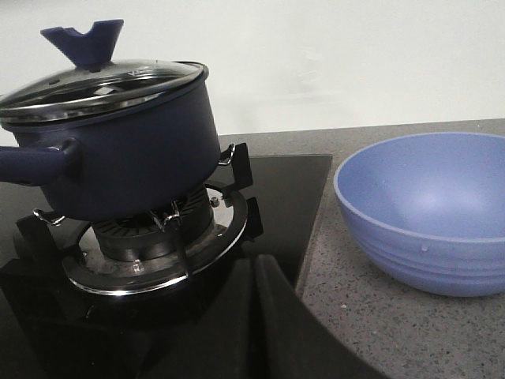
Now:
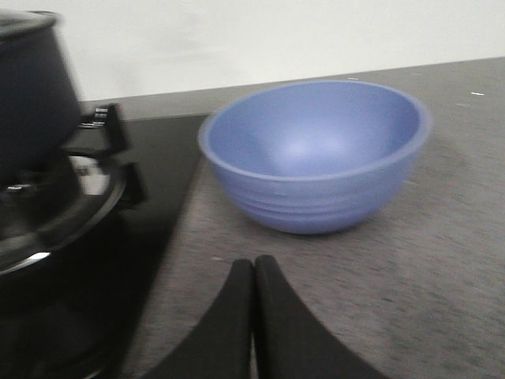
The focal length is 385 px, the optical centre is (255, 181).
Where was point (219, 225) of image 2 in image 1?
[344, 271]
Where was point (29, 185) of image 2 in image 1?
[178, 214]
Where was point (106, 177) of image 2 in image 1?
[231, 209]
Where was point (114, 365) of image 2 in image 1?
out of view
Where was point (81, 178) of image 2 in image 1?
[213, 208]
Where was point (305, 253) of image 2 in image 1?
[443, 315]
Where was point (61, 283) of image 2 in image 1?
[199, 308]
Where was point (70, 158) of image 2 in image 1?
[206, 190]
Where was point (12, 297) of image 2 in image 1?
[156, 314]
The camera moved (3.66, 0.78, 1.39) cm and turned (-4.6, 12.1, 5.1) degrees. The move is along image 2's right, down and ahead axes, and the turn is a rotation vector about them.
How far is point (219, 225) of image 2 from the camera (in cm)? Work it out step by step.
Same point in image 1: (344, 271)
Lens distortion: small
With the camera's turn undone = (344, 271) rotated by (4.6, -12.1, -5.1) degrees = (266, 233)
Disparity in x = 266 - 219 = 47 px
Pixels from centre = 266 - 255 = 11 px
Depth = (focal length * move right - pixels from centre * move ahead) / disparity = (385 * 3.66 - 11 * 1.39) / 47 = (1409.1 - 15.29) / 47 = 1393.81 / 47 = 29.7 cm
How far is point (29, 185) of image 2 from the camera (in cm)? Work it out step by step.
Same point in image 1: (178, 214)
Lens distortion: small
With the camera's turn undone = (178, 214) rotated by (4.6, -12.1, -5.1) degrees = (91, 195)
Disparity in x = 91 - 29 = 62 px
Pixels from centre = 91 - 255 = -164 px
Depth = (focal length * move right - pixels from centre * move ahead) / disparity = (385 * 3.66 - (-164) * 1.39) / 62 = (1409.1 - (-227.96)) / 62 = 1637.06 / 62 = 26.4 cm
